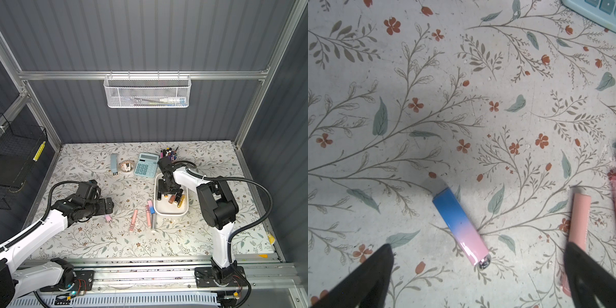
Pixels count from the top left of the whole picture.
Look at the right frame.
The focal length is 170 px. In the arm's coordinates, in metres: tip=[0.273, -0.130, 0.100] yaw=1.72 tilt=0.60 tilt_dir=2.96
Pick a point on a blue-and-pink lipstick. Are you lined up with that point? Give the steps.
Blue-and-pink lipstick: pixel (460, 226)
Where the gripper would land if lowered vertically: (461, 220)
Gap right in the image ≈ -0.001 m
Gap up in the image ≈ -0.006 m
Image right, in the arm's axes = (cos(yaw), sin(yaw)) = (cos(1.72), sin(1.72)) = (-0.149, 0.989)
Image up, in the arm's axes = (-sin(yaw), cos(yaw)) = (-0.989, -0.149)
Move = gap right × image right + gap up × image up = -0.001 × (-0.149, 0.989) + (-0.006) × (-0.989, -0.149) = (0.006, 0.000) m
New position = tip + move = (0.273, -0.130) + (0.006, 0.000) = (0.279, -0.130) m
Distance to move = √(0.006² + 0.000²) = 0.006 m
Lined up (within 0.02 m)? 0.006 < 0.02, so yes
